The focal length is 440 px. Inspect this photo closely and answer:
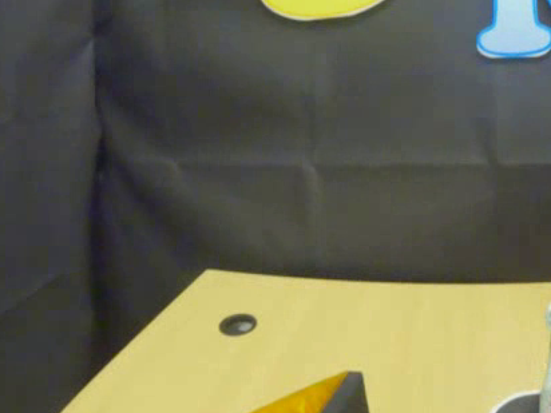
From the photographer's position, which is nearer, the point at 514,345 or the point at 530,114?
the point at 514,345

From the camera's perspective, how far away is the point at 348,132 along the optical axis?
28.20 inches

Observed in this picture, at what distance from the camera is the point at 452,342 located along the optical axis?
1.562 feet

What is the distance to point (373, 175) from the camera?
71.0 cm

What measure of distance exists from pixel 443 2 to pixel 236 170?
0.52 m

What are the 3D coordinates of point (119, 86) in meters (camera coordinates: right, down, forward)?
(-0.403, -0.302, 0.949)

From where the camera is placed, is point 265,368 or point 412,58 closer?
point 265,368

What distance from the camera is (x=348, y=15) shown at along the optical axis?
2.223ft

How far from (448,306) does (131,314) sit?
2.837ft

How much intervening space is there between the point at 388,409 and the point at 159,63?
0.84 m

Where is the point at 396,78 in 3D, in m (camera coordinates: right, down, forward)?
(0.192, -0.244, 0.658)

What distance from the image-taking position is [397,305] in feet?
1.92

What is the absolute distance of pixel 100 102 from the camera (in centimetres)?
100.0

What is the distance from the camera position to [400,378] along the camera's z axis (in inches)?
17.14

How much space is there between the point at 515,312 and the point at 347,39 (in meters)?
0.58

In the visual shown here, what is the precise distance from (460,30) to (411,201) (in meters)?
0.34

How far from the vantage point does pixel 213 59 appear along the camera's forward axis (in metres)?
0.81

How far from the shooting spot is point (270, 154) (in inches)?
31.15

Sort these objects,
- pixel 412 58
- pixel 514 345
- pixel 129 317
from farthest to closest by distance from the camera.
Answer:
pixel 129 317, pixel 412 58, pixel 514 345

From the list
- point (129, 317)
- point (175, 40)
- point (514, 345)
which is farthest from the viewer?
point (129, 317)

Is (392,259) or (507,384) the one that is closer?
(507,384)

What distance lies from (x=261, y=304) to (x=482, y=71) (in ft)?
1.80

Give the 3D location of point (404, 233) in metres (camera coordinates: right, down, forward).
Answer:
(0.222, 0.054, 0.709)
